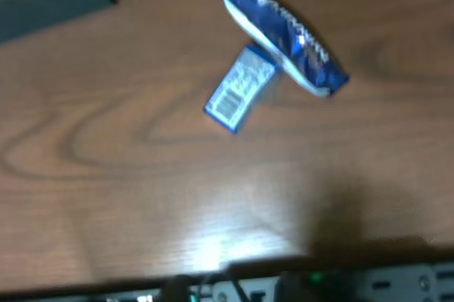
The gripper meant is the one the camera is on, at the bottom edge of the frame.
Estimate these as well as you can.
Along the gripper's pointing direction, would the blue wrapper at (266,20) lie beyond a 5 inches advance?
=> Yes
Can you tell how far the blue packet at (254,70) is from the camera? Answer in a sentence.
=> The blue packet at (254,70) sits about 12.1 inches away.
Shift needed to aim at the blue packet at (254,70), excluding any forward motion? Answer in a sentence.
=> Move 0.7 inches to the right and 1.2 inches up.
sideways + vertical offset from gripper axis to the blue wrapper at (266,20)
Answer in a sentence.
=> I'd say 1.2 inches to the right and 2.8 inches up.
